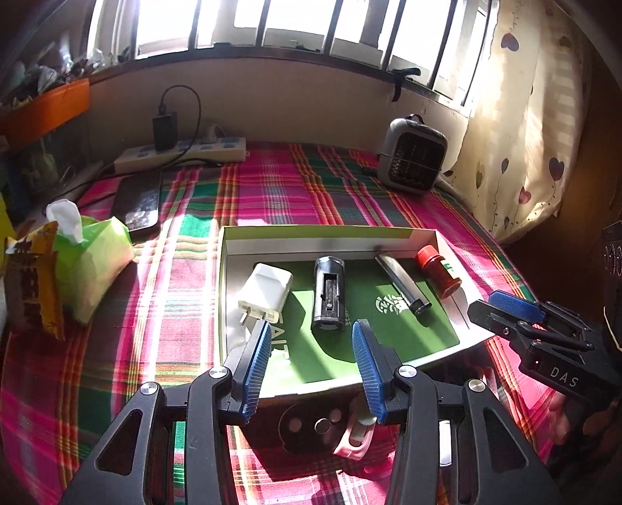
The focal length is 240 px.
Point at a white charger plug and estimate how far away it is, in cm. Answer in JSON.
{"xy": [266, 288], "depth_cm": 18.0}
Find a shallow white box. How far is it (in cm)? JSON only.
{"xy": [233, 249], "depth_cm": 21.8}
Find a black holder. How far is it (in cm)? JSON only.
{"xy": [329, 293], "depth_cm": 18.6}
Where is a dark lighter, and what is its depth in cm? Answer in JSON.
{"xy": [402, 282], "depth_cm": 22.4}
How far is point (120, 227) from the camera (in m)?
0.169
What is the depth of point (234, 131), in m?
0.429
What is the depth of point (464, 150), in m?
0.483
